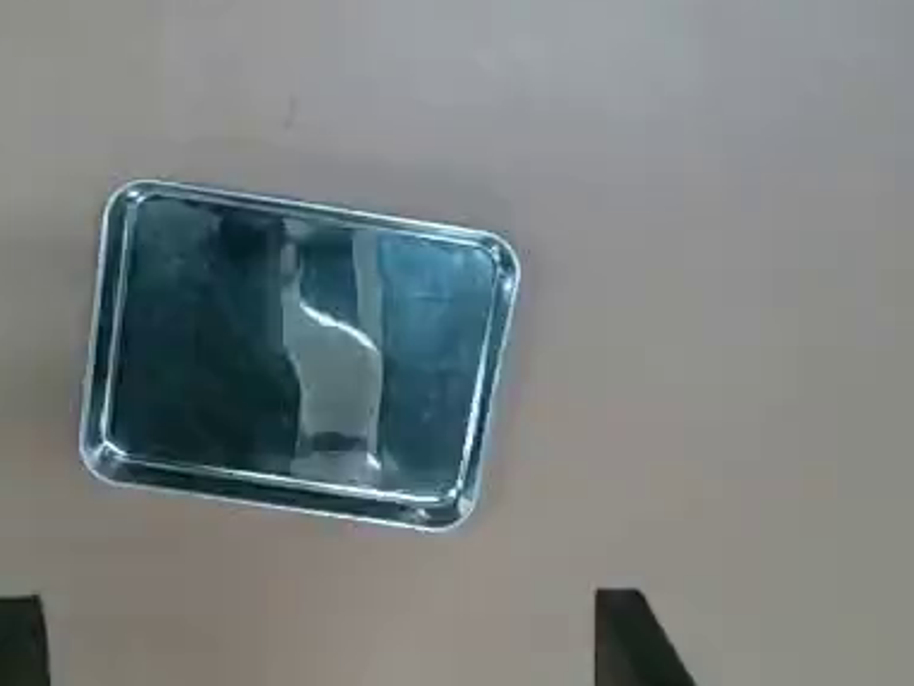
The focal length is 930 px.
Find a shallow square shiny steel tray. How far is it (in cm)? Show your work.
Pixel: (293, 353)
Edges: (95, 326), (496, 385)
Size in pixels = √((496 − 95)² + (385 − 326)²) = 405 px
Physical size ≈ 26.7 cm
Depth = focal length × physical size ÷ size in pixels = 930 × 26.7 ÷ 405 = 61.3 cm
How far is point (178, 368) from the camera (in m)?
0.614
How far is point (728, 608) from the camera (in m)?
0.647
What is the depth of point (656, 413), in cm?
62.2
